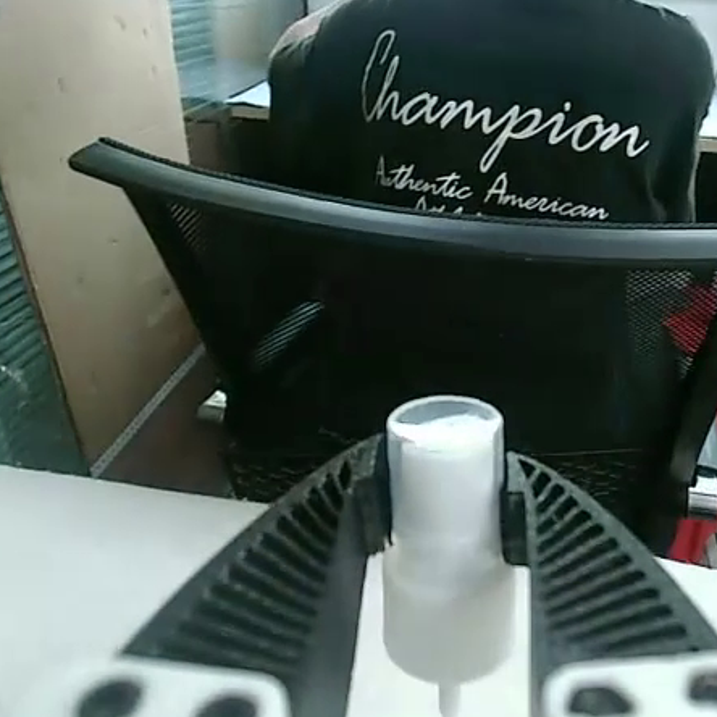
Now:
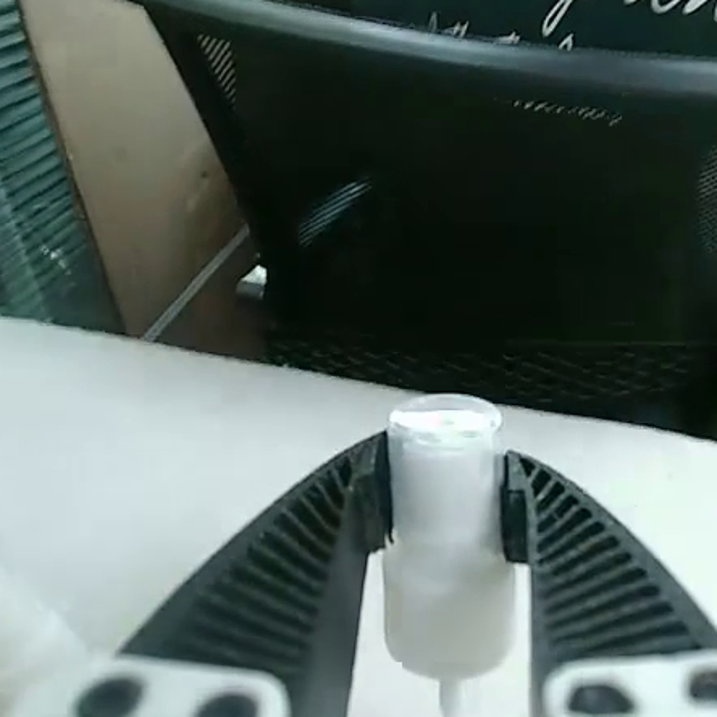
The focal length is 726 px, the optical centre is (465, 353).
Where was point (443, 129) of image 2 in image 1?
[386, 275]
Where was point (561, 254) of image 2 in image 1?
[498, 375]
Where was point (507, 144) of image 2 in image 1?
[444, 286]
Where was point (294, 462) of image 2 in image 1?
hidden
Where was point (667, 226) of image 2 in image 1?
[590, 351]
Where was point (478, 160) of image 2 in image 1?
[419, 299]
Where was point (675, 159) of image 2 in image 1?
[591, 295]
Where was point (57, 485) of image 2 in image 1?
[29, 626]
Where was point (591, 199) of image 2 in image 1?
[521, 329]
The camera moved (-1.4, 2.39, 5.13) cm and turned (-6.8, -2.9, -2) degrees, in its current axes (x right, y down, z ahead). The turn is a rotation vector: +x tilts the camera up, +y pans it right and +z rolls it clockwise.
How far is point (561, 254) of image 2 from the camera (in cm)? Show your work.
Same point in image 1: (498, 375)
Lens distortion: small
Without the rotation = (498, 375) rotated by (6.8, 2.9, 2) degrees = (536, 290)
Disparity in y = 290 - 254 = 36 px
Pixels from centre = 290 - 353 = -63 px
Depth = (focal length * move down - pixels from centre * move ahead) / disparity = (726 * 2.39 - (-63) * 5.13) / 36 = (1735.14 - (-323.19)) / 36 = 2058.33 / 36 = 57.2 cm
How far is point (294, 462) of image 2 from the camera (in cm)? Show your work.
Same point in image 1: hidden, so can't triangulate
Depth by eye: about 37.8 cm
